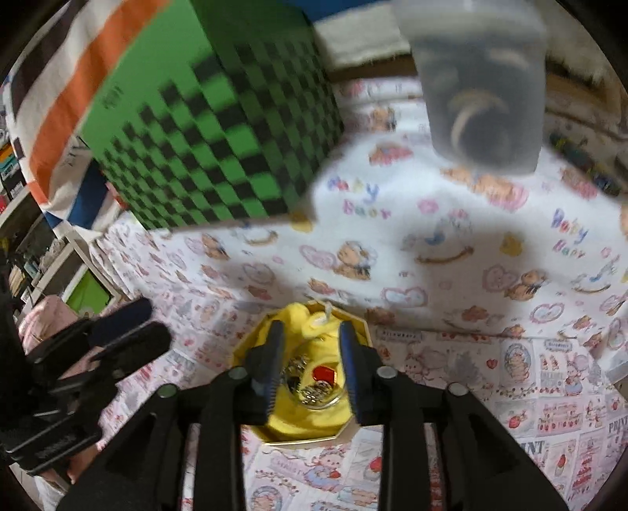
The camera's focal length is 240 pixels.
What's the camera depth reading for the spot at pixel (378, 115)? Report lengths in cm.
The depth is 17.5 centimetres.
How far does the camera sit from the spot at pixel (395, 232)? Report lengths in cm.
13.3 centimetres.
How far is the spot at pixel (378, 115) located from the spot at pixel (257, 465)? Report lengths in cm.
The distance is about 31.7 centimetres.
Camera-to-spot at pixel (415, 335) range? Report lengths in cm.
19.5 centimetres, roughly.
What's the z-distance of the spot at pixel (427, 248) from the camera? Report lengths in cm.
Somewhere near 13.2 centimetres.
